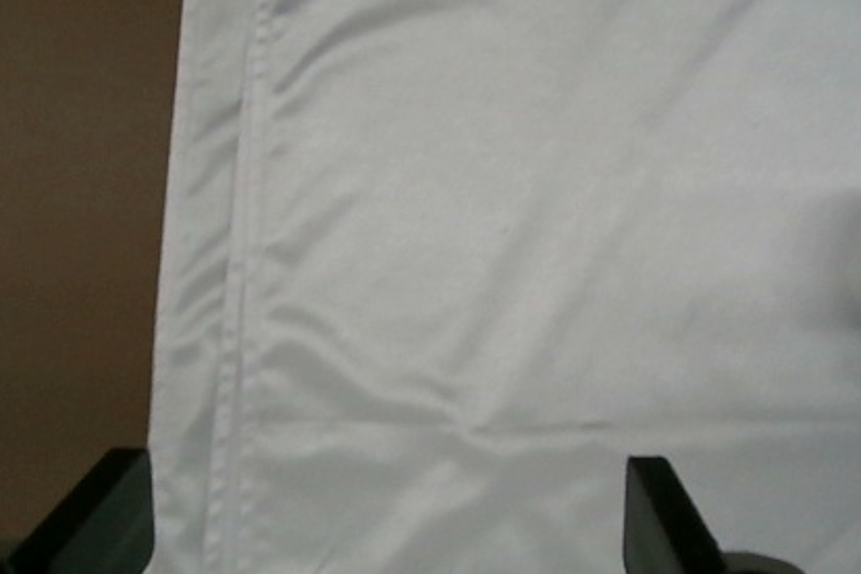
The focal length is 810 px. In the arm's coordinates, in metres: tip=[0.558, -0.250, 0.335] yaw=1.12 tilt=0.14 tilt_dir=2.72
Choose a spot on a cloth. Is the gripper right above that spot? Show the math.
Cloth: pixel (543, 121)
Going straight down, the gripper lands at: (429, 317)
Error right in the picture ~ 0.074 m
Error up in the picture ~ 0.121 m
Picture right, in the arm's axes = (cos(yaw), sin(yaw)) = (cos(1.12), sin(1.12)) = (0.436, 0.900)
Picture up, in the arm's axes = (-sin(yaw), cos(yaw)) = (-0.900, 0.436)
Move = error right * picture right + error up * picture up = 0.074 * (0.436, 0.900) + 0.121 * (-0.900, 0.436) = (-0.077, 0.119) m
Target = tip + move = (0.558, -0.250) + (-0.077, 0.119) = (0.481, -0.131) m
Length of the move = sqrt((-0.077)**2 + 0.119**2) = 0.142 m
Lined up (within 0.02 m)? 0.142 >= 0.02, so no
